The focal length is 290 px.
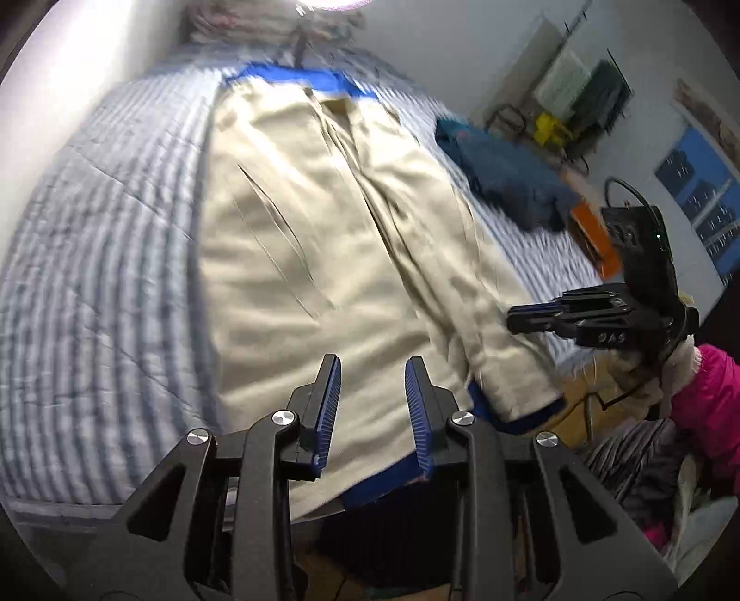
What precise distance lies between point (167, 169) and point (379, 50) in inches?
69.05

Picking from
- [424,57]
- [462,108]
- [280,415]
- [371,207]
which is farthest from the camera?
[462,108]

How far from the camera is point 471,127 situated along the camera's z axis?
47.3cm

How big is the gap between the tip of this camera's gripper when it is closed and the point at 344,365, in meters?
0.041

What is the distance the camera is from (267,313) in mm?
163

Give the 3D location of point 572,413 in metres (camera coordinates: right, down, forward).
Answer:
(0.642, 0.389, 0.668)

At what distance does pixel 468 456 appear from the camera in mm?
62

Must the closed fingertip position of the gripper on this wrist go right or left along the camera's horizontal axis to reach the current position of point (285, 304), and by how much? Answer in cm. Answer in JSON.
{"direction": "left", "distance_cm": 5.3}

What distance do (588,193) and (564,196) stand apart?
4.676 ft

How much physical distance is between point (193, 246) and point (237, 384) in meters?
0.125

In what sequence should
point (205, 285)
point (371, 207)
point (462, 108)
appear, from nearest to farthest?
point (205, 285) < point (371, 207) < point (462, 108)

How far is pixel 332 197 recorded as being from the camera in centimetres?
26.0

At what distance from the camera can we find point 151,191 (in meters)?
0.211

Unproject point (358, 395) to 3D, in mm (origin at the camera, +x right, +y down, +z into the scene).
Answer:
(-7, 64, 166)

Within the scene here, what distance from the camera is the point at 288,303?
0.566 feet

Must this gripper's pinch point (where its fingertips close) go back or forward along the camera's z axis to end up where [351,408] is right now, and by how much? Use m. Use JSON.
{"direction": "forward", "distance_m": 0.032}

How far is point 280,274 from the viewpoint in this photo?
0.589 ft

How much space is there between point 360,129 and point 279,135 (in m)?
0.144

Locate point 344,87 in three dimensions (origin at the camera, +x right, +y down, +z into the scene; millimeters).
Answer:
(-57, -452, 506)

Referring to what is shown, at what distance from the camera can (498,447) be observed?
0.062m

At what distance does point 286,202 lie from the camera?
22.0 cm

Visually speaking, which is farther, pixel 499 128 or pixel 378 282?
pixel 499 128

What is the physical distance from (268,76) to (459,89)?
190.2cm

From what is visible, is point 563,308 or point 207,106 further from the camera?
point 207,106

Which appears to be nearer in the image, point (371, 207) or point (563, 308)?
point (563, 308)

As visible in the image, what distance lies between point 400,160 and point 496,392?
0.993ft

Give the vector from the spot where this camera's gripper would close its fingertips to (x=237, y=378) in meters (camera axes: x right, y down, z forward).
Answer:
(-0.077, 0.016, 0.015)
